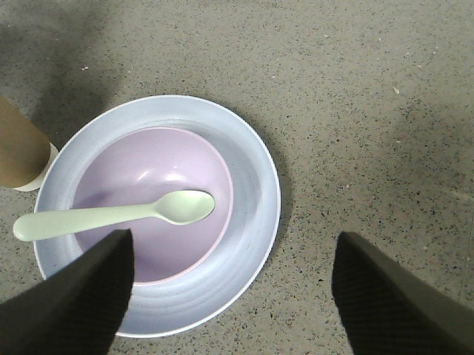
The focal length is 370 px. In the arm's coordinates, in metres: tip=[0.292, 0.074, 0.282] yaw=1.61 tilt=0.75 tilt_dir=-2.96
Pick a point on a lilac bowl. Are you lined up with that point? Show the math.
Lilac bowl: pixel (150, 163)
Going straight down, the gripper lands at: (262, 288)
Offset right in the image ≈ -0.106 m
Offset up in the image ≈ 0.112 m
Image right, in the arm's axes = (cos(yaw), sin(yaw)) = (cos(1.61), sin(1.61)) = (-0.039, 0.999)
Image up, in the arm's axes = (-sin(yaw), cos(yaw)) = (-0.999, -0.039)
Move = offset right · image right + offset up · image up = -0.106 · (-0.039, 0.999) + 0.112 · (-0.999, -0.039) = (-0.108, -0.110) m
Goal = tip + move = (0.292, 0.074) + (-0.108, -0.110) = (0.184, -0.036) m
Length of the move = √((-0.108)² + (-0.110)²) = 0.154 m
Lined up (within 0.02 m)? 0.154 ≥ 0.02, so no
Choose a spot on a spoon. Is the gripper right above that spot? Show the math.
Spoon: pixel (183, 207)
Going straight down, the gripper lands at: (262, 288)
Offset right in the image ≈ -0.071 m
Offset up in the image ≈ 0.068 m
Image right, in the arm's axes = (cos(yaw), sin(yaw)) = (cos(1.61), sin(1.61)) = (-0.039, 0.999)
Image up, in the arm's axes = (-sin(yaw), cos(yaw)) = (-0.999, -0.039)
Move = offset right · image right + offset up · image up = -0.071 · (-0.039, 0.999) + 0.068 · (-0.999, -0.039) = (-0.065, -0.074) m
Goal = tip + move = (0.292, 0.074) + (-0.065, -0.074) = (0.227, 0.000) m
Length of the move = √((-0.065)² + (-0.074)²) = 0.098 m
Lined up (within 0.02 m)? 0.098 ≥ 0.02, so no
